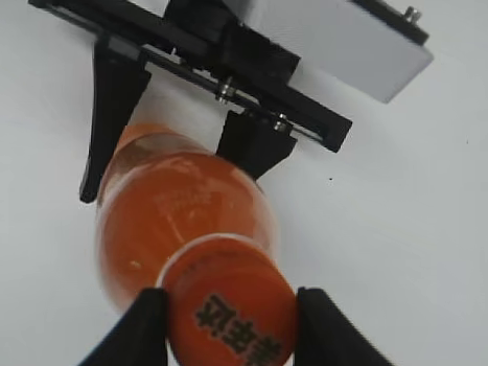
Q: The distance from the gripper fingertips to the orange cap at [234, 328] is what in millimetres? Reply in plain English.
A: I'd put it at 14mm.
